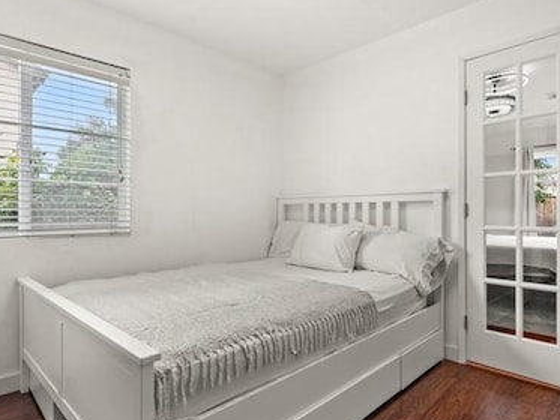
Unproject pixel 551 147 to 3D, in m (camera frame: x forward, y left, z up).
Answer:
(2.12, -1.60, 0.36)

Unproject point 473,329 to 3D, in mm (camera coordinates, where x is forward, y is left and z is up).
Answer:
(2406, -1304, -805)

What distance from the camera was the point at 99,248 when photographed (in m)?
2.47

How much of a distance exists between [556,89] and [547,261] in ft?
3.33

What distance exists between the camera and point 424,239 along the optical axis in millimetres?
2414

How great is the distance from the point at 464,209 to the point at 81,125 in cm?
259

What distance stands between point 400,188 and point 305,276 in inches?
42.1

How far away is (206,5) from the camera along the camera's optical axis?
8.18 feet

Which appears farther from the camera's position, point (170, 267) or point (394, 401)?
point (170, 267)

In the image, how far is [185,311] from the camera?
1512mm

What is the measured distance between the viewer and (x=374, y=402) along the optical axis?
1.82 meters

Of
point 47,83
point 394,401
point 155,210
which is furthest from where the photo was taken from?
point 155,210

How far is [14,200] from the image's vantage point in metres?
2.20

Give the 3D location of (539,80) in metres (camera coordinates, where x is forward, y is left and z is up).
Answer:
(2.19, -1.57, 0.78)

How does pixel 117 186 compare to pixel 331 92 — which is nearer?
pixel 117 186

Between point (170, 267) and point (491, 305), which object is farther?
point (170, 267)

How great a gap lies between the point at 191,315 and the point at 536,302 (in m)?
2.03

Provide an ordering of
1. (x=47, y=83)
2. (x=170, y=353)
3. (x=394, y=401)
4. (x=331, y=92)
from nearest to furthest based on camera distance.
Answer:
1. (x=170, y=353)
2. (x=394, y=401)
3. (x=47, y=83)
4. (x=331, y=92)

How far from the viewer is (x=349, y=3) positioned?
2436mm

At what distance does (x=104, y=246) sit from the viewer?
249 cm

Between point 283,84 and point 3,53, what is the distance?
7.47 ft

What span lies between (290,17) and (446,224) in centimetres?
182

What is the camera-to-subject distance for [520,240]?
221cm
